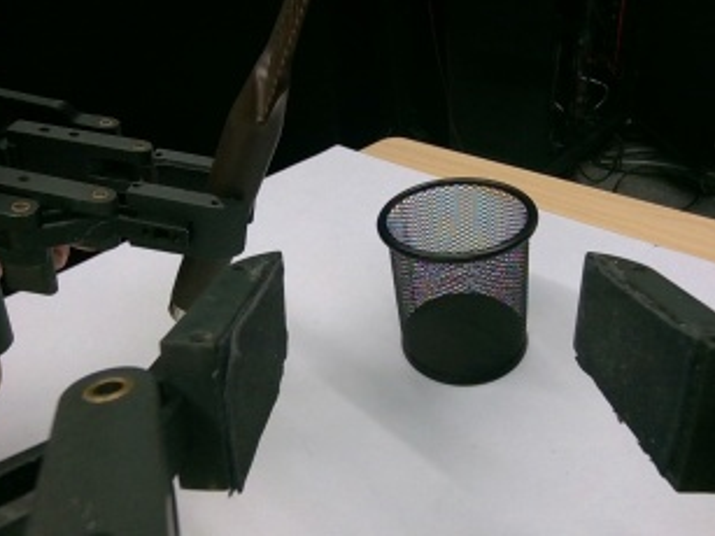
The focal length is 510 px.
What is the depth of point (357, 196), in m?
0.527
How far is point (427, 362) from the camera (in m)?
0.312
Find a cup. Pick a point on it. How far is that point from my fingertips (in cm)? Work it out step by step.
Where the fingertips would meet: at (427, 285), depth ≈ 11.2 cm
Cup: at (459, 222), depth ≈ 32.9 cm
Ahead = object depth − fingertip depth = 32.9 − 11.2 = 21.7 cm
Right of the fingertips ≈ 3.8 cm
Down from the fingertips ≈ -2.8 cm
Total distance = √(ahead² + right² + down²) = √(21.7² + 3.8² + (-2.8)²) = 22.2 cm
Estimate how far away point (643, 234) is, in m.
0.449
